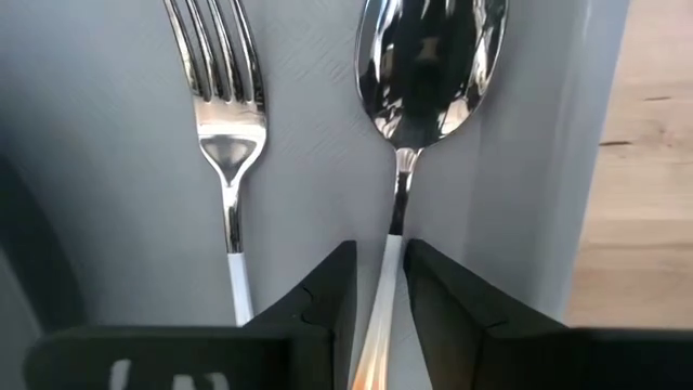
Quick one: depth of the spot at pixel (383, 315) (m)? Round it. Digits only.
0.11
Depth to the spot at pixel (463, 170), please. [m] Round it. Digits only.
0.10
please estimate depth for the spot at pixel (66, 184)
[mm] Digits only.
111
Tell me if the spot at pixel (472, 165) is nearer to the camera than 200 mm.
yes
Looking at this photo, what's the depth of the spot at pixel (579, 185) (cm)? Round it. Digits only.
9
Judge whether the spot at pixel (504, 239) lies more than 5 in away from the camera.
no
